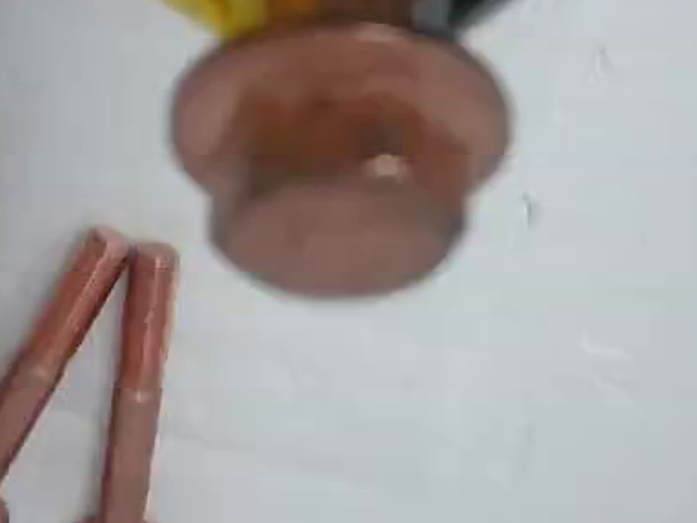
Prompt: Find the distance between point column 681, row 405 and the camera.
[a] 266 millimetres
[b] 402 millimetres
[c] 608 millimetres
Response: [a] 266 millimetres

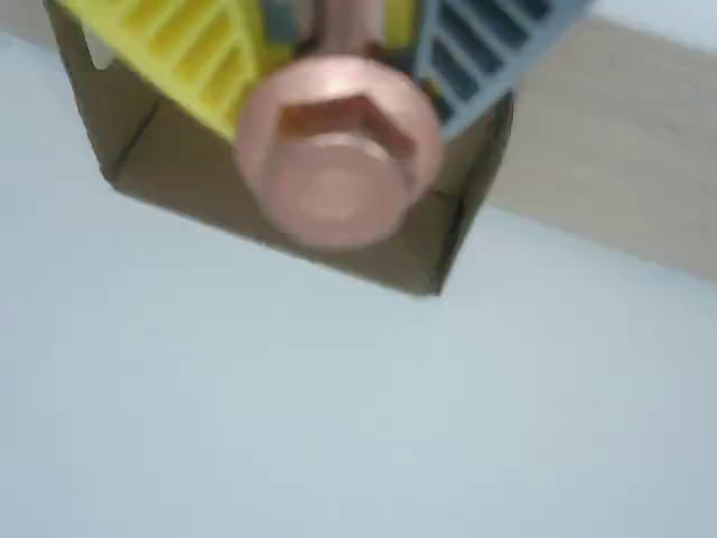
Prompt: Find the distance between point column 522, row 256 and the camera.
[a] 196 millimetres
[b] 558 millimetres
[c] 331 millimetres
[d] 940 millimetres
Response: [c] 331 millimetres

